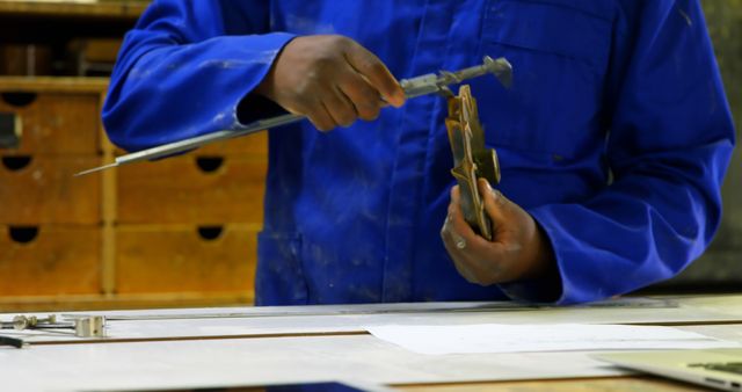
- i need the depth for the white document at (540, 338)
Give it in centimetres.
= 172.0
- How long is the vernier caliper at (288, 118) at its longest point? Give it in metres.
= 0.427
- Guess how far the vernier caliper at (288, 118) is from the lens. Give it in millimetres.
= 1998
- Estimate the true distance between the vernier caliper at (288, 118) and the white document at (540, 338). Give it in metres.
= 0.409
